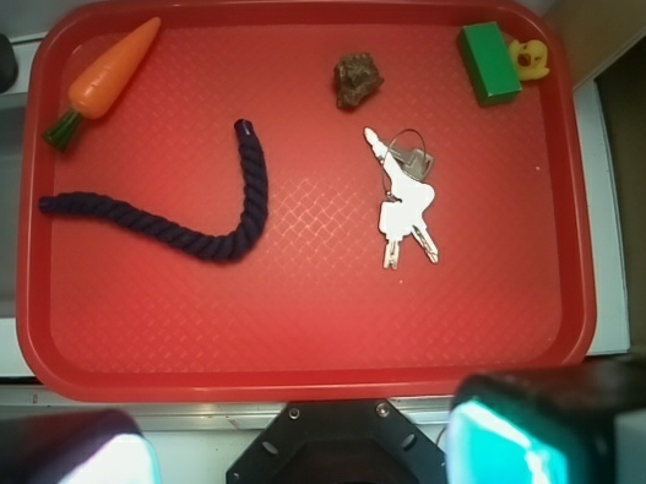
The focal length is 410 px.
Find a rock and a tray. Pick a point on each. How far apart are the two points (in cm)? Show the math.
Rock: at (358, 81), depth ≈ 29.3 cm
Tray: at (304, 373), depth ≈ 28.9 cm
Difference across the image ≈ 21.7 cm
Depth difference = 29.3 − 28.9 = 0.4 cm
Straight-line distance = √(difference across the image² + depth difference²) = √(21.7² + 0.4²) = 21.7 cm
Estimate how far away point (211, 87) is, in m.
0.304
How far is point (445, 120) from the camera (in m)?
0.311
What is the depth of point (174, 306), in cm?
29.0
